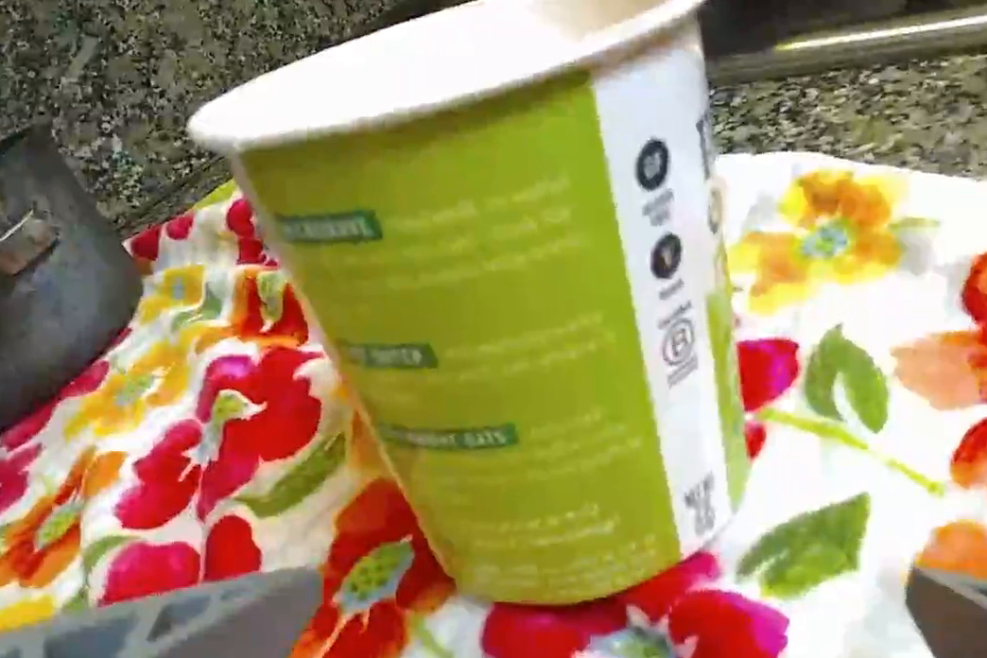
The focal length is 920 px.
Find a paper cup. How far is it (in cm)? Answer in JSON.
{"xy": [481, 183], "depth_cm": 11.8}
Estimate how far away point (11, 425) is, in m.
0.371
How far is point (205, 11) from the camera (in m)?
0.625
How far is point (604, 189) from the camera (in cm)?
12.4
